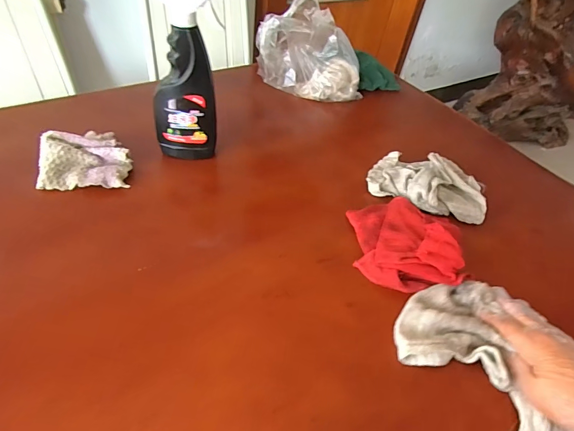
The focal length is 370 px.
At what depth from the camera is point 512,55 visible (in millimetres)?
1866

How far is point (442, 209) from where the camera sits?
552 millimetres

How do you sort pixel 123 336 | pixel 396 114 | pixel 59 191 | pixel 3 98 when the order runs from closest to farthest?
pixel 123 336 < pixel 59 191 < pixel 396 114 < pixel 3 98

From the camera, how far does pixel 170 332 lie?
15.51 inches

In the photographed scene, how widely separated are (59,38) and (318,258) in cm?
100.9

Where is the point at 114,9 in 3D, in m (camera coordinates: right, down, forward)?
(-0.526, -0.625, 1.130)

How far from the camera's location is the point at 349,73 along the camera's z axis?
766 mm

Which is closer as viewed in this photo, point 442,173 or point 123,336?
point 123,336

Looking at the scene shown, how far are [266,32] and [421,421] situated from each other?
0.66 m

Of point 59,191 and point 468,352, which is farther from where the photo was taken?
point 59,191

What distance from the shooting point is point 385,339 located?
0.41m

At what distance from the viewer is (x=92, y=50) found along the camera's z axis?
1137 millimetres

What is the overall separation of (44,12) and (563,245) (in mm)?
1256

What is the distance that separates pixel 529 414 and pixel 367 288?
196 millimetres

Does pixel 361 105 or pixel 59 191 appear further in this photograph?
pixel 361 105

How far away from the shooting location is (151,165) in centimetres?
58.4

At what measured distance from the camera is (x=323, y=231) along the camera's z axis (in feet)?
1.72

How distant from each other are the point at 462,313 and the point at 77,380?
413 millimetres

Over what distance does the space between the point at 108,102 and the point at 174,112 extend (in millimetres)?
170

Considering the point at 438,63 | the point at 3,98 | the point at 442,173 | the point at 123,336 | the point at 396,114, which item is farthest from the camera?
the point at 438,63

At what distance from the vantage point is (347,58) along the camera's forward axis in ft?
2.46

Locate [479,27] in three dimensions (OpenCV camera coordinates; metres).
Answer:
(1.158, -1.132, 2.233)

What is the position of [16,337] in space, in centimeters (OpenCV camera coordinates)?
(-24.6, 11.1, 33.8)
